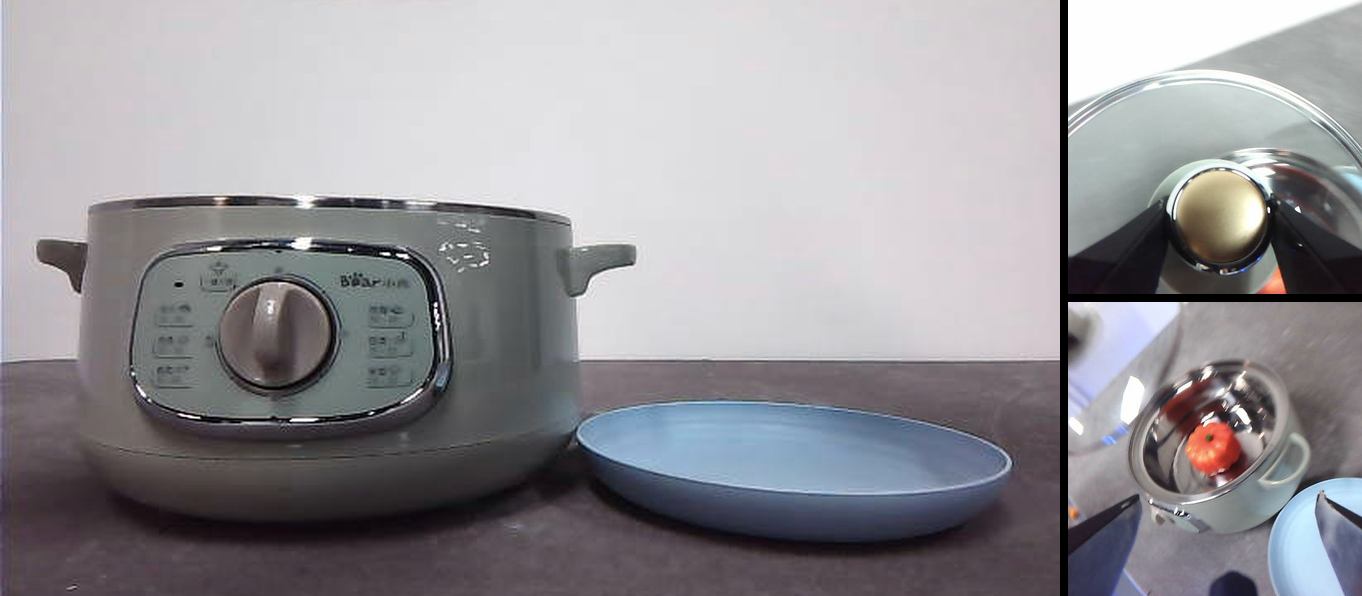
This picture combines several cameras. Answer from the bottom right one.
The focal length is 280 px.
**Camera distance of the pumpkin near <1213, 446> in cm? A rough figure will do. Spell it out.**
Thirty-nine centimetres.

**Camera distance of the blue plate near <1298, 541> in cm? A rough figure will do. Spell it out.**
Thirty-seven centimetres.

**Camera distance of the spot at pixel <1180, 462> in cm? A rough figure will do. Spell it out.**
Forty-seven centimetres.

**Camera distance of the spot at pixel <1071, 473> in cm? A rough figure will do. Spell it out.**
Sixty-seven centimetres.

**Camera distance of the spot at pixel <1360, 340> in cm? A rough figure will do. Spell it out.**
Fifty centimetres.

